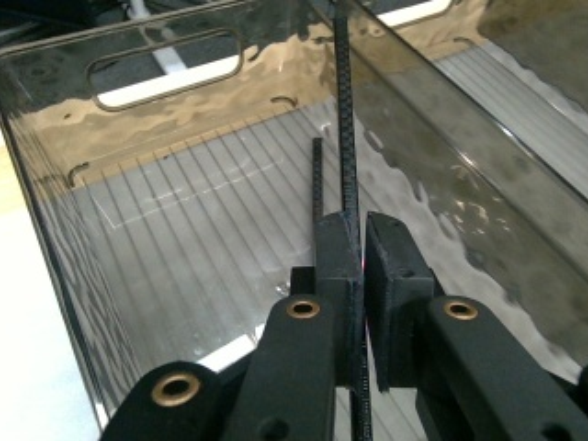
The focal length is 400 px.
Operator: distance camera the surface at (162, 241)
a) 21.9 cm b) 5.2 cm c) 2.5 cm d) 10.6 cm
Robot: a) 21.9 cm
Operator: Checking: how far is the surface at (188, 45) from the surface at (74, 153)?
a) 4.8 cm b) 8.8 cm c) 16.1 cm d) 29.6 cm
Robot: b) 8.8 cm
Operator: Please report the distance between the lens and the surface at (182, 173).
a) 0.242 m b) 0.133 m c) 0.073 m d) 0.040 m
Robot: a) 0.242 m
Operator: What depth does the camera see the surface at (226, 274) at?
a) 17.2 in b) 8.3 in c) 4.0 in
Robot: b) 8.3 in
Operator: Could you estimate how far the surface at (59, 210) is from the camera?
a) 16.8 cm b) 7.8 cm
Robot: a) 16.8 cm
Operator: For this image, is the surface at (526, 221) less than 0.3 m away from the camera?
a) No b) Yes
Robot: b) Yes
